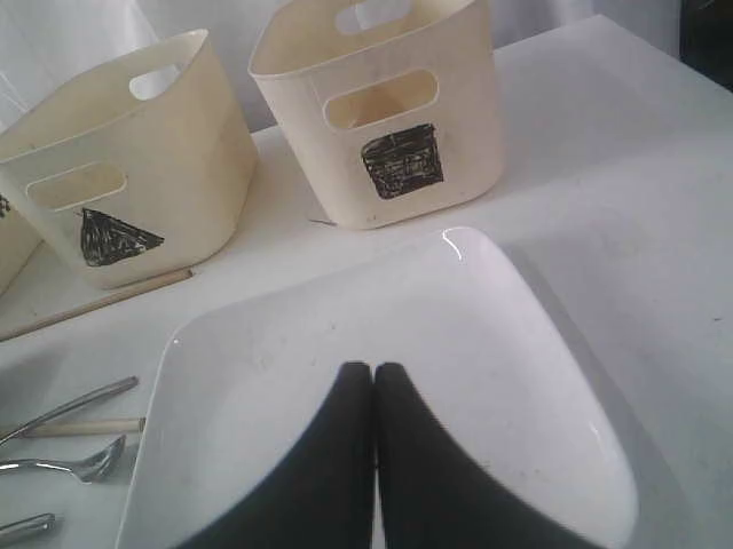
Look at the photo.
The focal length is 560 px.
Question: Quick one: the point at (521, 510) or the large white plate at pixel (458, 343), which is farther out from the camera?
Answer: The large white plate at pixel (458, 343) is deeper.

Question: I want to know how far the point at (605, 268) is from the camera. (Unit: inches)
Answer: Its depth is about 13.8 in.

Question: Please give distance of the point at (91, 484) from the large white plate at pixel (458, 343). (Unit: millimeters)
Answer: I'd say 242 mm.

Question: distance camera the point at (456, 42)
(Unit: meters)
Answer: I'd estimate 0.354 m.

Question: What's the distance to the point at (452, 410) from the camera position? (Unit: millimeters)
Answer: Estimated at 305 mm.

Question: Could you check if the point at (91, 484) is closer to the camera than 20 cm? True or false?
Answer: False

